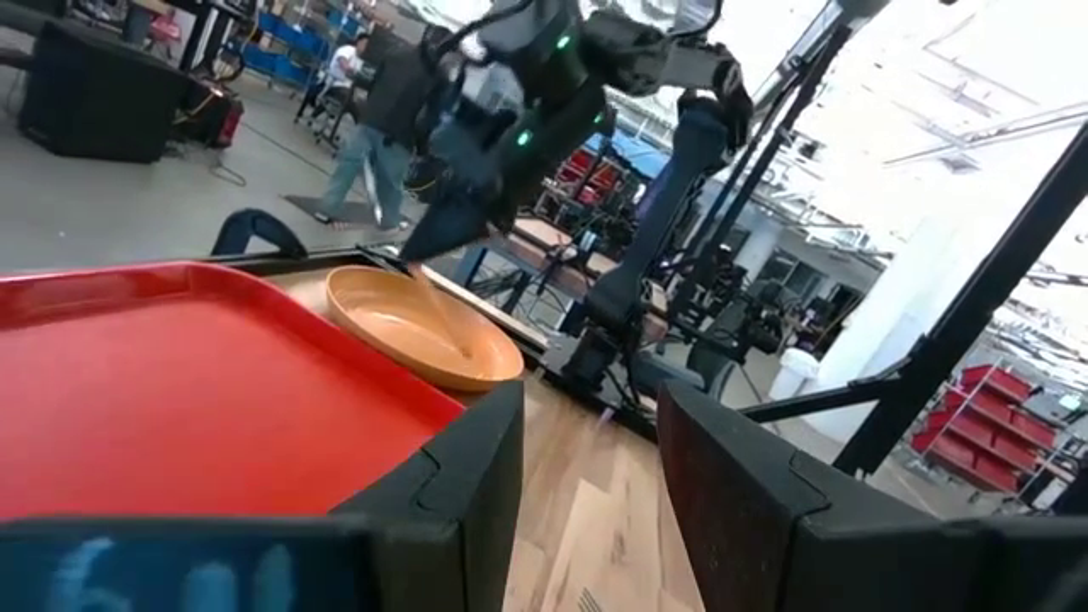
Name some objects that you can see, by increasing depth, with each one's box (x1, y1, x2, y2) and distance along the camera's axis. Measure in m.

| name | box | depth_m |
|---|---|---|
| red tray | [0, 264, 462, 518] | 0.375 |
| black office chair | [211, 209, 308, 258] | 0.635 |
| orange plate | [326, 267, 524, 393] | 0.699 |
| red storage bin | [1010, 411, 1056, 449] | 4.215 |
| red storage bin | [960, 366, 1032, 403] | 4.294 |
| red storage bin | [993, 435, 1037, 471] | 4.303 |
| red storage bin | [955, 391, 1013, 425] | 4.333 |
| red storage bin | [926, 410, 994, 445] | 4.386 |
| blue storage rack | [243, 10, 360, 87] | 5.066 |

